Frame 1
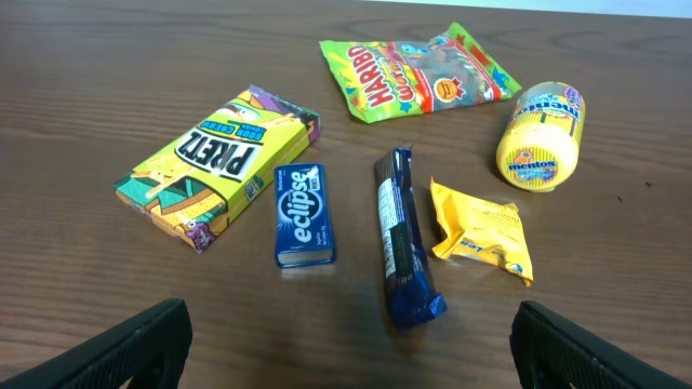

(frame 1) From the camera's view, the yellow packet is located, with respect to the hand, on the right.
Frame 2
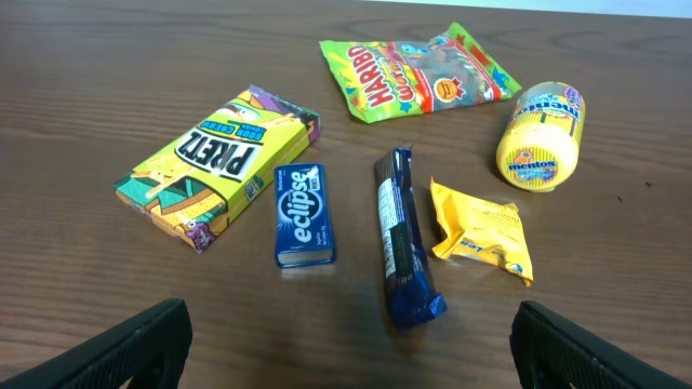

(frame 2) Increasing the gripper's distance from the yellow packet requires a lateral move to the left.
